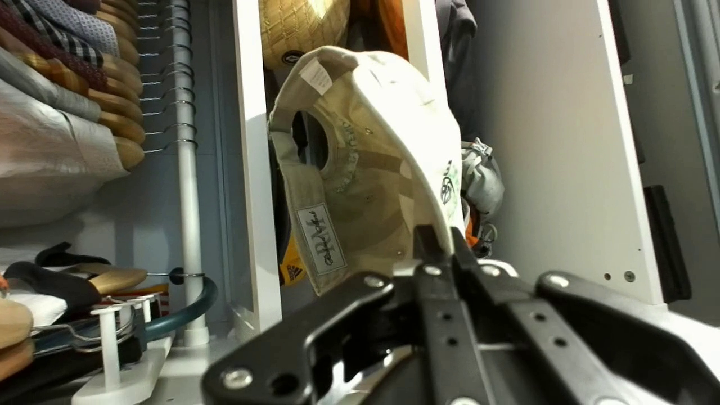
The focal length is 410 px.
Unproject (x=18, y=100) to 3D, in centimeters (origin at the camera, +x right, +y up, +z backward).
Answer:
(-36.2, 11.0, -43.4)

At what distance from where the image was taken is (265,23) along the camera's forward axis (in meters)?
0.572

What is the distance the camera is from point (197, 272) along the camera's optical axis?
1.933 ft

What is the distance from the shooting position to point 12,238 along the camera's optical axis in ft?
2.443

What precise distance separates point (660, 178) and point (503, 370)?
2.077 ft

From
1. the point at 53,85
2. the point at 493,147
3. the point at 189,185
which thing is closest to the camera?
the point at 53,85

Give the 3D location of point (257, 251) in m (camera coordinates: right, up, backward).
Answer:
(-0.086, -0.038, -0.339)

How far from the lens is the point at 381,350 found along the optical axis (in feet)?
0.404

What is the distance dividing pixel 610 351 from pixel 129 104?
24.66 inches

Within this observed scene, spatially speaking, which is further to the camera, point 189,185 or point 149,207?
point 149,207

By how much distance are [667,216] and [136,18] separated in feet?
2.614

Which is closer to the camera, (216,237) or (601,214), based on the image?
(601,214)

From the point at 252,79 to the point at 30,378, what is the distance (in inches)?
11.57

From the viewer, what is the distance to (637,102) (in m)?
0.605

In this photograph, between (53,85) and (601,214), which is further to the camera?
(601,214)

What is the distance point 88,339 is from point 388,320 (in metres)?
0.313

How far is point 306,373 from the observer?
87mm

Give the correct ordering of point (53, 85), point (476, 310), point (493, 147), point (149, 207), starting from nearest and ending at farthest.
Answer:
point (476, 310) < point (53, 85) < point (493, 147) < point (149, 207)

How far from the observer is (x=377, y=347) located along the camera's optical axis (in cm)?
12.3

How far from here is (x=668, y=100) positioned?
57.2 centimetres

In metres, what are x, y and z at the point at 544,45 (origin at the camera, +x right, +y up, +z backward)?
(0.279, 0.245, -0.634)

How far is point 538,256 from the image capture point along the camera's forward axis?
0.647 m

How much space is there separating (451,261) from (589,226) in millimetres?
524
